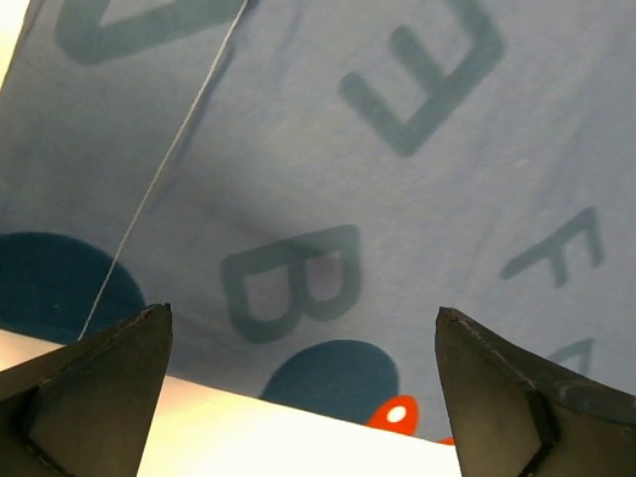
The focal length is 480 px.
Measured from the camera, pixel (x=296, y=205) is 0.182 meters away.
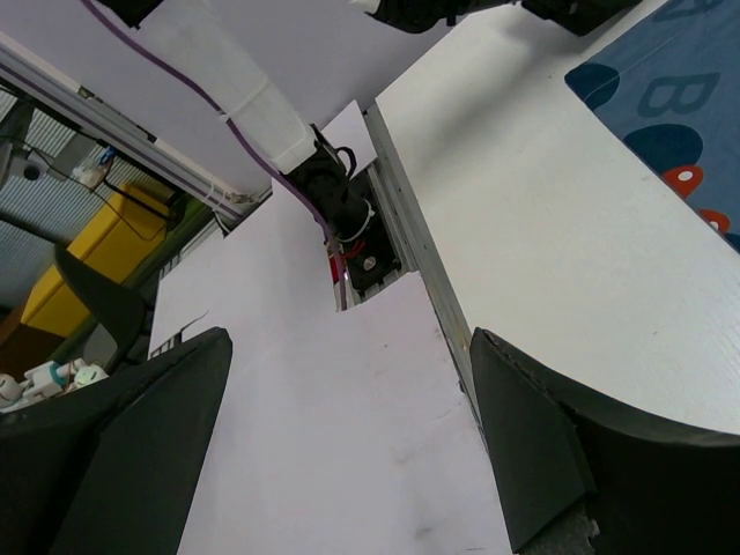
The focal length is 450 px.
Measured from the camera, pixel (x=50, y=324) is 3.846 meters away.
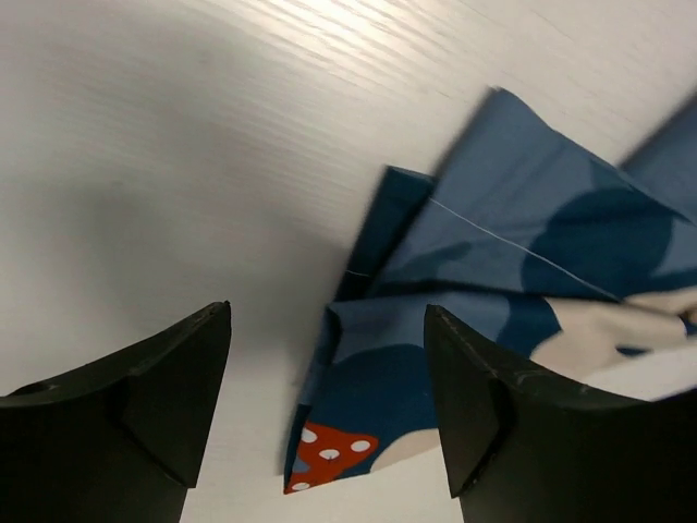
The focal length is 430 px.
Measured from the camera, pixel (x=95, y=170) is 0.145 meters away.
